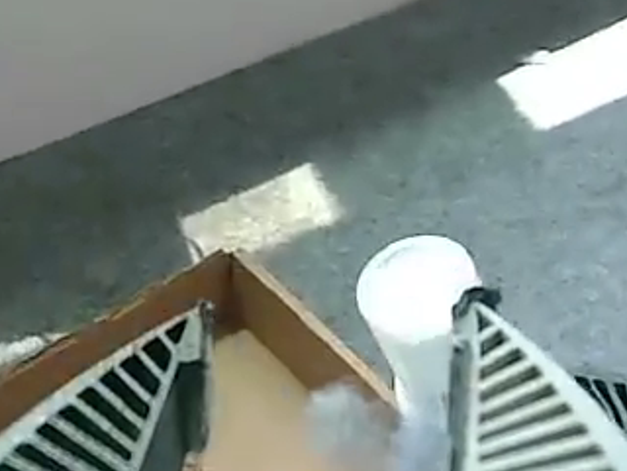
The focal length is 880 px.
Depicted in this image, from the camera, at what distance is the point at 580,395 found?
4.23 inches

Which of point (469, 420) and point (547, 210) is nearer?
point (469, 420)

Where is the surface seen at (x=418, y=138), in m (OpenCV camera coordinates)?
(0.060, -0.056, 0.518)

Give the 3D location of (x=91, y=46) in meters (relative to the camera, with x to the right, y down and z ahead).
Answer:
(-0.126, -0.108, 0.491)

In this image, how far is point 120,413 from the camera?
0.360ft

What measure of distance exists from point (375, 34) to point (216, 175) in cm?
16.9

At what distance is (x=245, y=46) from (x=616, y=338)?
0.918 ft

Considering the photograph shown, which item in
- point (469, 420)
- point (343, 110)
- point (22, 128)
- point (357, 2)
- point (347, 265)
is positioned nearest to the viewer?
point (469, 420)

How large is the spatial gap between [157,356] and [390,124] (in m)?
0.415

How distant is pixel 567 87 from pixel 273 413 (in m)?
0.290

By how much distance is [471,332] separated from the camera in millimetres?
125

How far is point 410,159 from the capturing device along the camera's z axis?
1.653 ft

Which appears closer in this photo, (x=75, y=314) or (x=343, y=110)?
(x=75, y=314)

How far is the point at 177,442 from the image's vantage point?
0.396 ft

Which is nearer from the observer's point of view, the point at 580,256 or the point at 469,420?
the point at 469,420

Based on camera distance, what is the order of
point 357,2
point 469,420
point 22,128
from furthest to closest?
1. point 357,2
2. point 22,128
3. point 469,420

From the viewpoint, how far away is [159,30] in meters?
0.512

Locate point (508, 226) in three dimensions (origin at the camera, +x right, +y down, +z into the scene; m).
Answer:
(0.100, -0.005, 0.470)

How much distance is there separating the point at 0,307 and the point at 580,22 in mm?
411

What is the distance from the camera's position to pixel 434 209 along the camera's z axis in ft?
1.565

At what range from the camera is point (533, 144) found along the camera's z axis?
1.687ft

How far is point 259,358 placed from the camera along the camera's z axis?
16.04 inches

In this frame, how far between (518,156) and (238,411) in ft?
0.736
